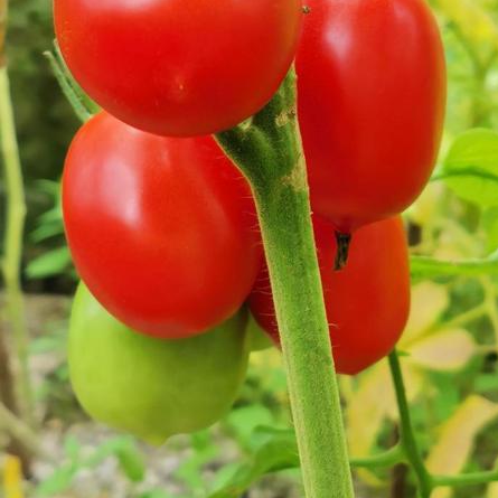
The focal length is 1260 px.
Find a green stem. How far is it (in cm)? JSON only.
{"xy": [299, 319], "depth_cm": 28.2}
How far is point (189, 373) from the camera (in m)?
0.355
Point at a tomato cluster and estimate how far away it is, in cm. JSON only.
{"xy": [166, 177], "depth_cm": 32.8}
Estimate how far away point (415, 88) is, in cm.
30.8
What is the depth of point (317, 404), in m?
0.284
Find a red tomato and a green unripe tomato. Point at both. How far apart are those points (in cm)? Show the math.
Red tomato: pixel (368, 92), depth: about 30.3 cm
Green unripe tomato: pixel (153, 373), depth: about 35.6 cm
Offset across the image: about 9.4 cm
Depth offset = 35.6 - 30.3 = 5.3 cm
Distance = sqrt(offset across the image^2 + depth offset^2) = sqrt(9.4^2 + 5.3^2) = 10.8 cm
